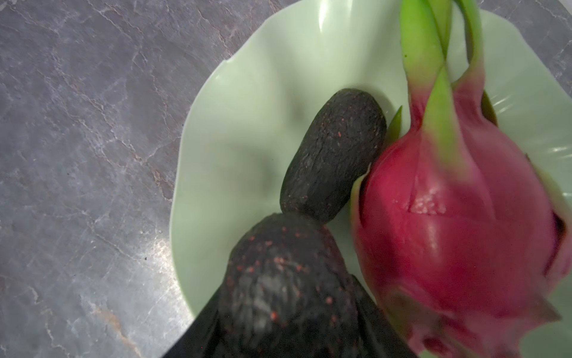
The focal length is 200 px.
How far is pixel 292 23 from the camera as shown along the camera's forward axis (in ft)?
0.382

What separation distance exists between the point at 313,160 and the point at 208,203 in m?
0.064

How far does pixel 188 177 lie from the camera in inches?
3.95

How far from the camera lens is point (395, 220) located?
0.093 metres

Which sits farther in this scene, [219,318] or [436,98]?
[436,98]

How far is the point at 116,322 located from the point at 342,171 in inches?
8.03

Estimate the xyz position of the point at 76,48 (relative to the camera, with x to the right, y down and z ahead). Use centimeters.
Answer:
(-19.3, -10.6, 18.2)

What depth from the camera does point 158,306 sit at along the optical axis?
157 mm

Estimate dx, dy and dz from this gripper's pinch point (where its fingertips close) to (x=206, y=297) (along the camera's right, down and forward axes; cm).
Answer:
(-4.0, 0.8, 0.6)

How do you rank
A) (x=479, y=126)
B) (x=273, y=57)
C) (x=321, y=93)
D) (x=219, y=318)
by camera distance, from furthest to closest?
(x=321, y=93) > (x=273, y=57) > (x=479, y=126) > (x=219, y=318)

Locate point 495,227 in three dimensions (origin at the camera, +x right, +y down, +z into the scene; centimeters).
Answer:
(7.5, 1.9, 7.3)

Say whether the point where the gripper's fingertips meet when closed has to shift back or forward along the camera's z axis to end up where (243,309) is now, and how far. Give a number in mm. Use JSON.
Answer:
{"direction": "back", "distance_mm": 34}

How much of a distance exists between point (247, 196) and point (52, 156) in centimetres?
18.3

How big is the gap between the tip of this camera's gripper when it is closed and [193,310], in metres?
0.046

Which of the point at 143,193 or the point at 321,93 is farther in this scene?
the point at 143,193

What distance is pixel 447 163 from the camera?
0.081 meters

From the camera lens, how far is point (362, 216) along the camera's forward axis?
0.356ft

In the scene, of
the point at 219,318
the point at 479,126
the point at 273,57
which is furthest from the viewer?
the point at 273,57

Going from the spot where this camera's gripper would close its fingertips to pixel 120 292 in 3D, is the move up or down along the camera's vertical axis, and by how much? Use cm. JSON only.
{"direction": "down", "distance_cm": 3.9}

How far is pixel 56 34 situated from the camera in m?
0.184

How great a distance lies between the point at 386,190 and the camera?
0.099 metres

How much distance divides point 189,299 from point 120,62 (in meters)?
0.200

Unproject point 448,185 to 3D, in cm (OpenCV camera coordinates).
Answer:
(6.3, 0.5, 7.9)

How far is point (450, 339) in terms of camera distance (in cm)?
7.8

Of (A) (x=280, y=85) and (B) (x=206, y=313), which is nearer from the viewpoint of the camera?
(B) (x=206, y=313)

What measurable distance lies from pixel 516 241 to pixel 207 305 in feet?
0.371

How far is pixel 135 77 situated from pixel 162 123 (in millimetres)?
49
